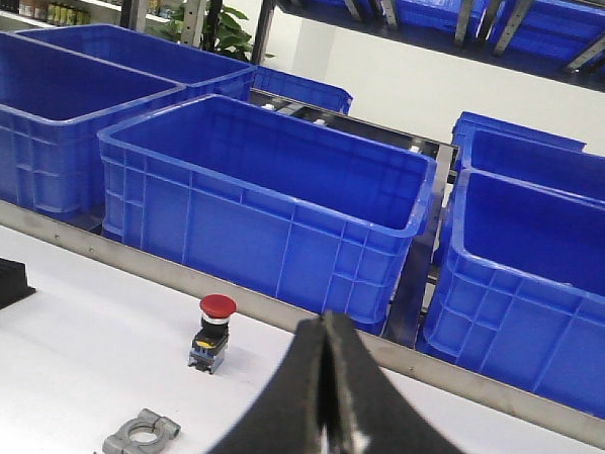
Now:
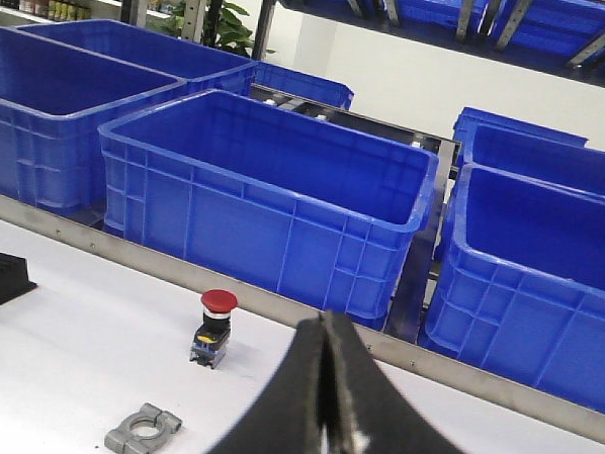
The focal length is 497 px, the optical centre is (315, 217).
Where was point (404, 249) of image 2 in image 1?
[402, 254]
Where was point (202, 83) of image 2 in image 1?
[202, 88]
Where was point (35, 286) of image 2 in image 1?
[34, 291]
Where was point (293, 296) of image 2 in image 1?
[292, 301]
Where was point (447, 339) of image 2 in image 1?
[446, 344]
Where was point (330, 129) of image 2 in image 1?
[329, 134]
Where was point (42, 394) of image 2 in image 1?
[41, 400]
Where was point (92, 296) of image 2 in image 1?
[91, 301]
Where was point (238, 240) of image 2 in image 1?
[237, 245]
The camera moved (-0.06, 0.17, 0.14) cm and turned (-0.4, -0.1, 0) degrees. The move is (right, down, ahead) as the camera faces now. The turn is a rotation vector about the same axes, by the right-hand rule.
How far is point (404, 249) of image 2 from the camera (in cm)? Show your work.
Same point in image 1: (402, 254)
Lens distortion: small
Corrected for the turn = (402, 254) rotated by (0.4, 0.1, 0) degrees = (403, 251)
Parallax in y = 251 − 249 = 2 px, too small to triangulate
Depth by eye ≈ 59.7 cm
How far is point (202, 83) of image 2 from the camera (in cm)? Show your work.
Same point in image 1: (202, 88)
Lens distortion: small
Corrected for the turn = (202, 88) rotated by (0.4, 0.1, 0) degrees = (203, 84)
Parallax in x = 203 − 202 = 1 px, too small to triangulate
Depth by eye ≈ 96.2 cm
